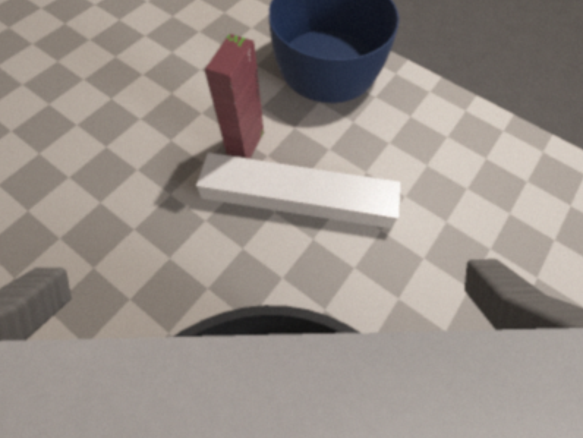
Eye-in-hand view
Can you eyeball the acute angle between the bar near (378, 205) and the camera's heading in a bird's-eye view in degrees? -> 79°.
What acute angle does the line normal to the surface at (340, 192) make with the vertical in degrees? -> 0°.
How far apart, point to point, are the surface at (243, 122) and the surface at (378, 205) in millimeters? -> 114 mm.
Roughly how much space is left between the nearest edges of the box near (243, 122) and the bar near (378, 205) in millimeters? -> 6 mm.
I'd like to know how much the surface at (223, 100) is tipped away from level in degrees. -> 90°.
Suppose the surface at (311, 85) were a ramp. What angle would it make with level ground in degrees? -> 80°.
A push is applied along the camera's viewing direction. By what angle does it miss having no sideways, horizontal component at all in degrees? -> 25°.
